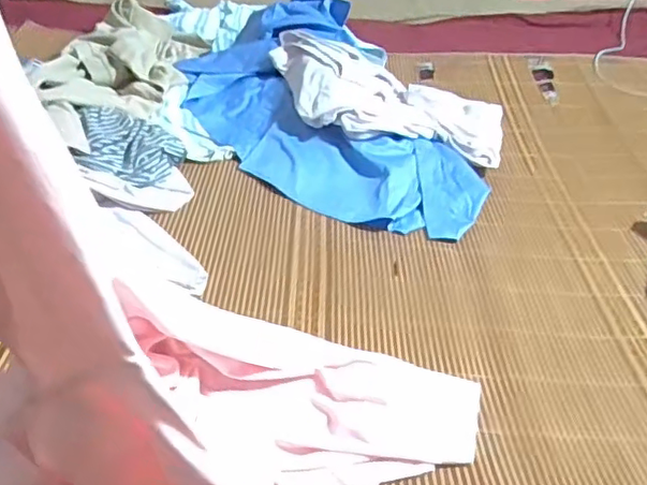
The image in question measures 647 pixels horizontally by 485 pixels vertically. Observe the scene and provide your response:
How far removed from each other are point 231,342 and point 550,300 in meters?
0.38

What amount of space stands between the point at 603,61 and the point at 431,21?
0.43m

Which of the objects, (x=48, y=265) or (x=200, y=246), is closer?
(x=48, y=265)

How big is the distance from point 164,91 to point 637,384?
781 millimetres

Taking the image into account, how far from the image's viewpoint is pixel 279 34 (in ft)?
3.65

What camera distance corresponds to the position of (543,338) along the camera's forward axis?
683mm

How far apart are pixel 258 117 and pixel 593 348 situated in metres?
0.60

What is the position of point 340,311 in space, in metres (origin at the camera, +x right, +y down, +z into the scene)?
(0.018, 0.075, 0.689)

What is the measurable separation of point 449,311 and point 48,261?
0.48m

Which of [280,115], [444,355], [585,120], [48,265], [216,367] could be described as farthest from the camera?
[585,120]

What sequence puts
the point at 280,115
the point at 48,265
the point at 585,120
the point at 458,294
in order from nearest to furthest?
the point at 48,265 < the point at 458,294 < the point at 280,115 < the point at 585,120

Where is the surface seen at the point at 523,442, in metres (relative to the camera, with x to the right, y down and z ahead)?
(0.176, 0.177, 0.565)

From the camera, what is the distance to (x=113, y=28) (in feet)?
3.76

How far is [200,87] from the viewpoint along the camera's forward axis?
41.38 inches

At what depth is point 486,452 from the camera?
544 mm

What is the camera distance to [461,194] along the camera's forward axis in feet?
2.84

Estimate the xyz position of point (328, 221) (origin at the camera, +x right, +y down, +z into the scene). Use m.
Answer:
(0.007, -0.027, 0.821)

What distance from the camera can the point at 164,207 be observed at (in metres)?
0.81

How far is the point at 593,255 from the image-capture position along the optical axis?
2.704 ft

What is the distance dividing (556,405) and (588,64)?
904mm

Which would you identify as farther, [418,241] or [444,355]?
[418,241]

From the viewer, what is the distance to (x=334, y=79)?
0.98 metres

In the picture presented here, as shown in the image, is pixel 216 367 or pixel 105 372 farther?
pixel 216 367
